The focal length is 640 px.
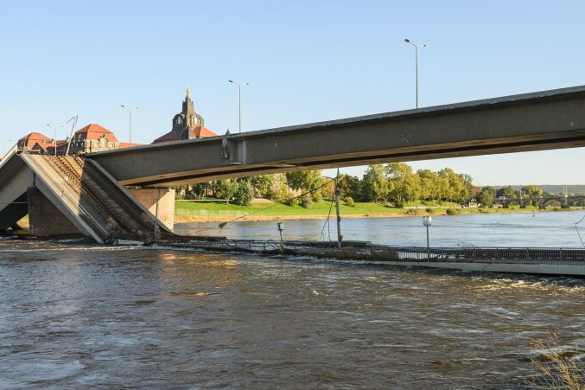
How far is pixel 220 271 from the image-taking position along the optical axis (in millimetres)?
35328

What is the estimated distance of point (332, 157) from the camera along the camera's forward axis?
155ft

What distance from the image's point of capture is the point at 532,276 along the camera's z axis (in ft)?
105

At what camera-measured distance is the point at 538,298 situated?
965 inches

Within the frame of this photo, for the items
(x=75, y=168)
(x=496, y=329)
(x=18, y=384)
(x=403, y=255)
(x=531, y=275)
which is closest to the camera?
(x=18, y=384)

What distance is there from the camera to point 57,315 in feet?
70.6

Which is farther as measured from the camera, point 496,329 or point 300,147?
point 300,147

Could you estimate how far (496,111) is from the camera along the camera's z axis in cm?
3634

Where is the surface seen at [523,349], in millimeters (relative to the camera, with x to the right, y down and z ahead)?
(5575, 3737, 15459)

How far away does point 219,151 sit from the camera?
54186mm

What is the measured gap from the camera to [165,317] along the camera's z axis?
67.6 ft

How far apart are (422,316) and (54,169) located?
47.2m

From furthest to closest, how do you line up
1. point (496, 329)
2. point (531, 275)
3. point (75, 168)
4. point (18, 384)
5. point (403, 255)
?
1. point (75, 168)
2. point (403, 255)
3. point (531, 275)
4. point (496, 329)
5. point (18, 384)

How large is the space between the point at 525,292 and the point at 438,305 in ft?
18.3

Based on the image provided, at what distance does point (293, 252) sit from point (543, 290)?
21.5m

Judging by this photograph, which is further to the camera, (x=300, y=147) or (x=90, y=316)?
(x=300, y=147)

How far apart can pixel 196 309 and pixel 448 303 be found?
9.00 metres

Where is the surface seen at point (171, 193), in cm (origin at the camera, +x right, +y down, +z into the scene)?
(-1370, -19, 7330)

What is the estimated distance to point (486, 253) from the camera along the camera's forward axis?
3530 centimetres

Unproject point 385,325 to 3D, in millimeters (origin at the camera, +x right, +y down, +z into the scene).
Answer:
(2759, 3854, 18980)

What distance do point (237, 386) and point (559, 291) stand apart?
18.6 meters

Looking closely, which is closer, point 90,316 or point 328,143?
point 90,316

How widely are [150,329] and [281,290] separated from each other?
31.3 ft
